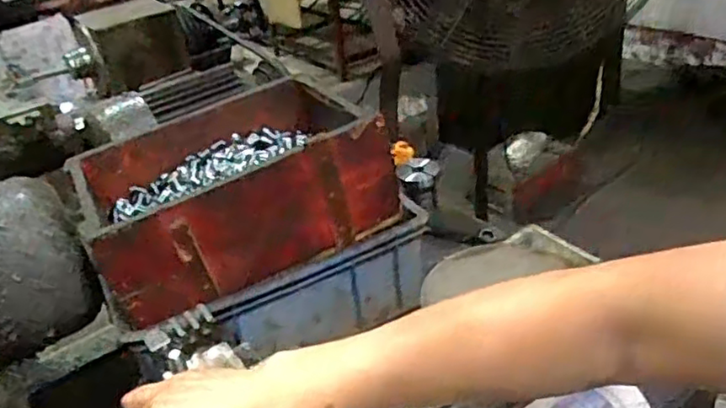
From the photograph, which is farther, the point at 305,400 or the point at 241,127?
the point at 241,127

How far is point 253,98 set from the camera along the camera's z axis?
92.3 cm

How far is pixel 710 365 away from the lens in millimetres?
317

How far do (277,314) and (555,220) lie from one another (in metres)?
2.00

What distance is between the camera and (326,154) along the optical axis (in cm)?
72.9

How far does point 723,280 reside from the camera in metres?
0.31

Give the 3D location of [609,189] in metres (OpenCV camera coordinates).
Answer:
(1.002, -0.060, 2.586)

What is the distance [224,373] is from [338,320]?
1.292 ft

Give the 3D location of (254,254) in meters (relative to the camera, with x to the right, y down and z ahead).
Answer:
(-0.127, 0.059, 0.746)

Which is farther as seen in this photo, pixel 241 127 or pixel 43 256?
pixel 241 127

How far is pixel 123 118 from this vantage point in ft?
3.33

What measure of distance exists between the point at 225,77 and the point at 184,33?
347 mm

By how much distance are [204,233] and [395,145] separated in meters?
0.54

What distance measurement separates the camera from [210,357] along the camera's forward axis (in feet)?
2.04

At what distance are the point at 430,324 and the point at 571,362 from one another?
8.2 centimetres

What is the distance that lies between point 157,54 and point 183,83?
289mm

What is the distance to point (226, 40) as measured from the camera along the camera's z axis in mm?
1426

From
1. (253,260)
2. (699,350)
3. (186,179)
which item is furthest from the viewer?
(186,179)

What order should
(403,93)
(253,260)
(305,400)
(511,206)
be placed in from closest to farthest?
(305,400), (253,260), (511,206), (403,93)

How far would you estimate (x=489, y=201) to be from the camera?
7.782 ft

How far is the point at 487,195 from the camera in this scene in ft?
7.72

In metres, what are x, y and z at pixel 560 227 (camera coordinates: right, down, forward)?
(0.805, 0.094, 2.590)

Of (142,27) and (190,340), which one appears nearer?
(190,340)
